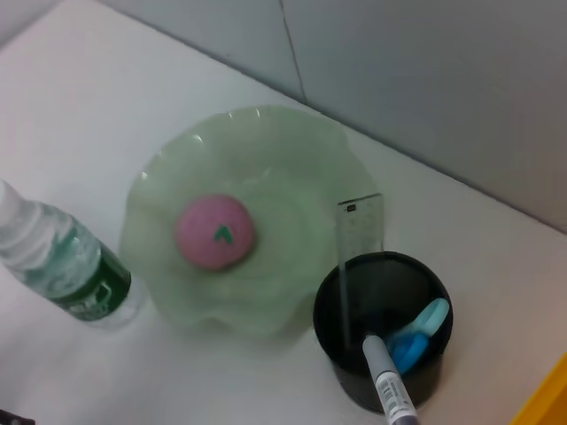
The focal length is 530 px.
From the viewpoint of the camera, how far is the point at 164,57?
0.65 meters

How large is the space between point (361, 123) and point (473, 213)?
0.14 m

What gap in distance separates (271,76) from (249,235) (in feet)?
0.66

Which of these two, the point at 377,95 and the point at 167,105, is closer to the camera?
the point at 377,95

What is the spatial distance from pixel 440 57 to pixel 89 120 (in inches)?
15.94

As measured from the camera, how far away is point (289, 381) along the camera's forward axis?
420 mm

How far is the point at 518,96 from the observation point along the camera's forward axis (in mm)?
365

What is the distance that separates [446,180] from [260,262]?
18.4 cm

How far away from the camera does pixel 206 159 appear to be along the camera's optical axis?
19.91 inches

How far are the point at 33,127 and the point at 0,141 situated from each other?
1.58 inches

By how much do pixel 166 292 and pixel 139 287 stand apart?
0.216 ft

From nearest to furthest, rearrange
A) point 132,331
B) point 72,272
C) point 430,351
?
point 430,351 → point 72,272 → point 132,331

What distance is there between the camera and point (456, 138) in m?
0.44

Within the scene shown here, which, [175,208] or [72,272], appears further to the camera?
[175,208]

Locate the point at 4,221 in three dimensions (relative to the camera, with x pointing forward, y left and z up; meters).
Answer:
(0.344, 0.181, -0.005)

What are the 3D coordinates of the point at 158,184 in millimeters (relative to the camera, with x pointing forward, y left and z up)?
(486, 119, 26)

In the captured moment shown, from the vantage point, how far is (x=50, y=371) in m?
0.46

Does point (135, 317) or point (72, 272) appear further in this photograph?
point (135, 317)

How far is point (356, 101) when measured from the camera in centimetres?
50.0

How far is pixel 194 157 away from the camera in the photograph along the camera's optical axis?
19.73 inches

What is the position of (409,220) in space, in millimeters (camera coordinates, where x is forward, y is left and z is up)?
(472, -106, -5)

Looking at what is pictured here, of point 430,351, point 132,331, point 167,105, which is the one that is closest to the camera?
point 430,351

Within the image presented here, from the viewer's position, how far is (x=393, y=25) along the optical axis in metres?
0.39
